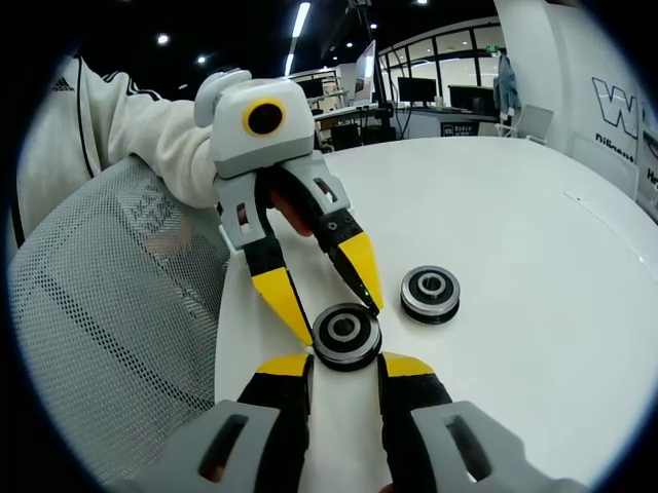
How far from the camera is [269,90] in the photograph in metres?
0.101

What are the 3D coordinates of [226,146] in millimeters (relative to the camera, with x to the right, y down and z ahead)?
(-71, -67, 113)

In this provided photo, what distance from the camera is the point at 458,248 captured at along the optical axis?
0.607ft

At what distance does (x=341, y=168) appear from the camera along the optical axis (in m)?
0.421

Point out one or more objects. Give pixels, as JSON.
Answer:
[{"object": "black rubber ring", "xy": [323, 336]}]

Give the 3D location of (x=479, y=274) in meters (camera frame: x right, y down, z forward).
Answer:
(0.117, 0.019, 0.154)

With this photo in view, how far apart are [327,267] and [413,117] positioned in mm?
2329

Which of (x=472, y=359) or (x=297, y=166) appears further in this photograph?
(x=297, y=166)

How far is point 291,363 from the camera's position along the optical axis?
9.1 centimetres

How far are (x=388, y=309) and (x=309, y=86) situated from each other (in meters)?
3.645

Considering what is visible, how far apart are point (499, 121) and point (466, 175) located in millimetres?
2241

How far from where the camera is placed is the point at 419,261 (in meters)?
0.181

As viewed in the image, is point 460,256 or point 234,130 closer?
point 234,130

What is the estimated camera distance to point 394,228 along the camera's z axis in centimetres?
22.6

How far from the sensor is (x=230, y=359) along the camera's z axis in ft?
0.435

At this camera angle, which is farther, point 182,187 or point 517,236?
point 182,187

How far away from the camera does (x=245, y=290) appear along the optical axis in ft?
0.626

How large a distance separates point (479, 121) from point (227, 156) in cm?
241.5
